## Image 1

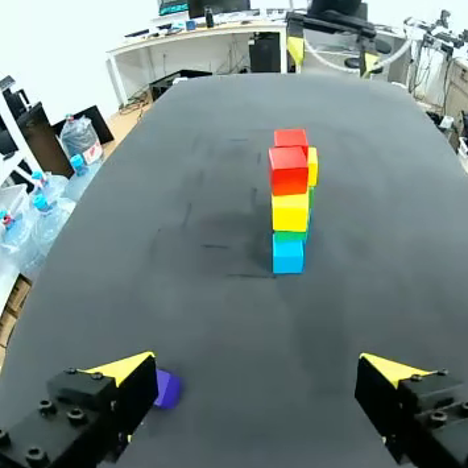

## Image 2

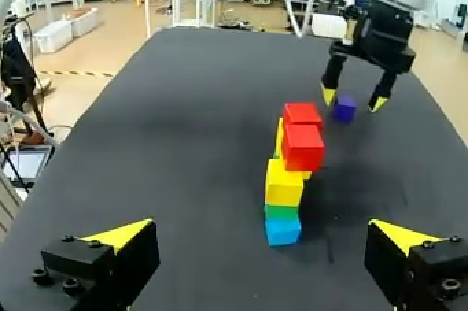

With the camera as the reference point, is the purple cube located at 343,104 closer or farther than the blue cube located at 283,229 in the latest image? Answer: Farther.
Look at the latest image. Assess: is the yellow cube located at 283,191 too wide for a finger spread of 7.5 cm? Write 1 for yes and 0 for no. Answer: 0
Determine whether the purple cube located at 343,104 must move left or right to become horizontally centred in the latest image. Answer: Left.
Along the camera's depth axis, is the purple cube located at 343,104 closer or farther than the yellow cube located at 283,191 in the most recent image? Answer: Farther.
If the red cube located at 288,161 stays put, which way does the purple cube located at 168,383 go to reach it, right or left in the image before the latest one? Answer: Right.
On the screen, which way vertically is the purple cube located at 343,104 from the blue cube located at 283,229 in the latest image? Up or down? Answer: Up.
